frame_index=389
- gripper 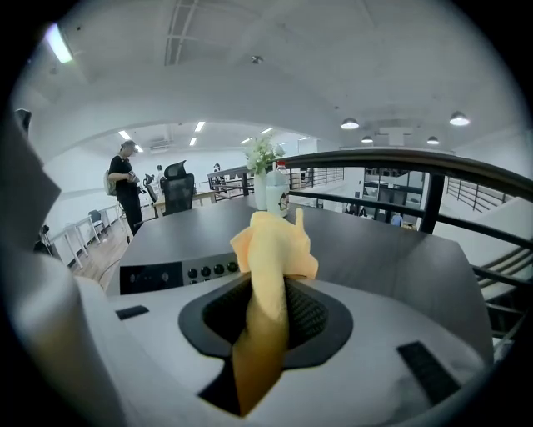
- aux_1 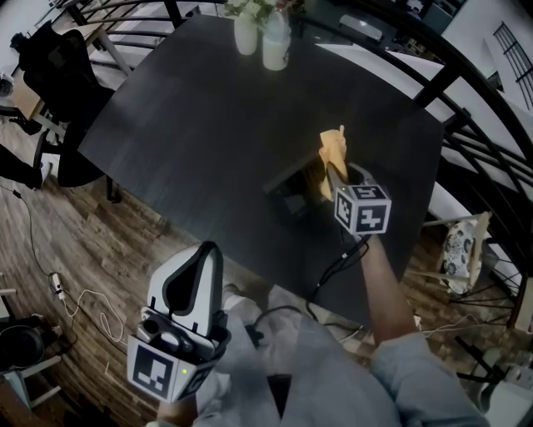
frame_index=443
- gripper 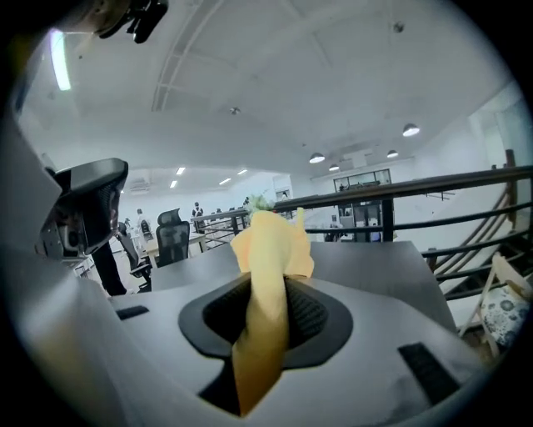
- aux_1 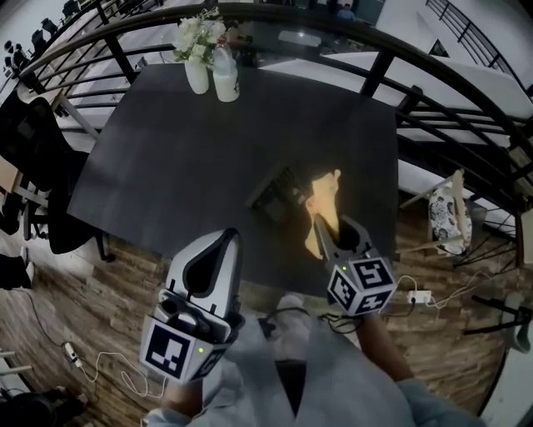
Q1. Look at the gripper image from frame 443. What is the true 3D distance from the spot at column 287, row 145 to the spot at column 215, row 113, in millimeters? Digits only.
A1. 2807

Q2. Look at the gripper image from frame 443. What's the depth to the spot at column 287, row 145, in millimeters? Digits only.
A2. 4469

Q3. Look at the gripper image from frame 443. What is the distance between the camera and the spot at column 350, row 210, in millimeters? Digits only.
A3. 6873

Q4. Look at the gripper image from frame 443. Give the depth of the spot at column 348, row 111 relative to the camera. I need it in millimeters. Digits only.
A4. 2678

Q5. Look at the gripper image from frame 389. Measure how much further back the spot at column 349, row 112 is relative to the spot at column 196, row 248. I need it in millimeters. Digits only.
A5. 2861

